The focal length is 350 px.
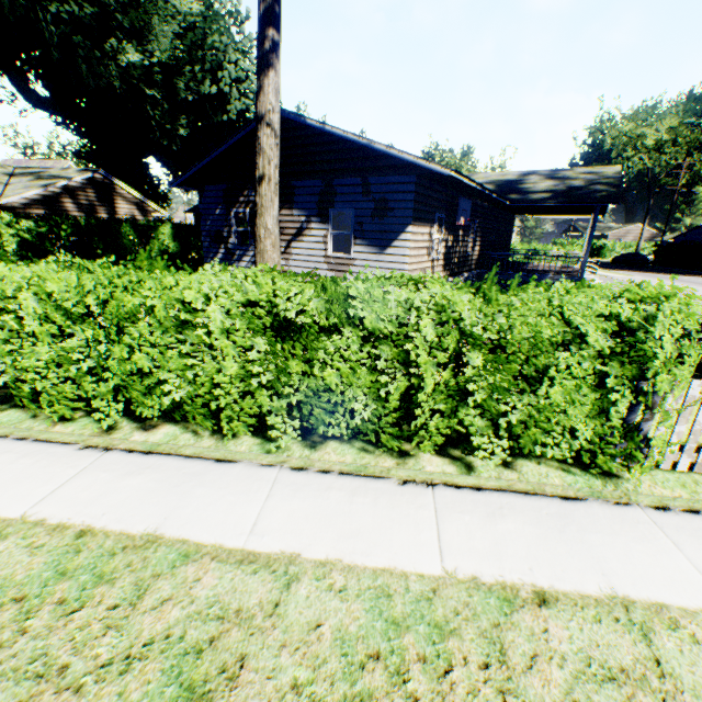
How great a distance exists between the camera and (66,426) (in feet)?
16.6

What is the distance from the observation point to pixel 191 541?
10.4 feet

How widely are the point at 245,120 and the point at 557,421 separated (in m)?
36.5

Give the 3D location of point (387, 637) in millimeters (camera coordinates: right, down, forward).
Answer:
(259, 2022, 2475)

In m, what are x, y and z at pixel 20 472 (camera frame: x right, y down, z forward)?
(-3.74, 1.37, 3.97)

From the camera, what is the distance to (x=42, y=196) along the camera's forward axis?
18266mm

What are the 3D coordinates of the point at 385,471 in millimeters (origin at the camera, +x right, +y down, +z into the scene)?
(414, 1440, 4207)

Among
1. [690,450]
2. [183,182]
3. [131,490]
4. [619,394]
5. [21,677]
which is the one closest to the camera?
[21,677]

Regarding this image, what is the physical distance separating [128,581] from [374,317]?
10.7 ft

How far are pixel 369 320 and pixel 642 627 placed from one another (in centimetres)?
341

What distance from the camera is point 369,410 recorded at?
4.34 metres

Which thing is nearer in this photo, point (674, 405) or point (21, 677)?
point (21, 677)

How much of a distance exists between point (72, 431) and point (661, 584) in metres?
6.88

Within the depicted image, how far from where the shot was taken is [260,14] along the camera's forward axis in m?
8.18

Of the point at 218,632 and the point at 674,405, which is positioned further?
the point at 674,405

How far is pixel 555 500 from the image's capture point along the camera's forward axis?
3.85 m

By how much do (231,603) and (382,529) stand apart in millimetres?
1422

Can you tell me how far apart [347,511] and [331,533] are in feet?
1.03

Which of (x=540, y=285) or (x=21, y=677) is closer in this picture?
(x=21, y=677)

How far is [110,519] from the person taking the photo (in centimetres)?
338

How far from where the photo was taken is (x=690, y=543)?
11.0ft

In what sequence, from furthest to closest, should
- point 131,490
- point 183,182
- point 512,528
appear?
1. point 183,182
2. point 131,490
3. point 512,528

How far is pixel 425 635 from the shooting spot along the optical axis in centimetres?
250
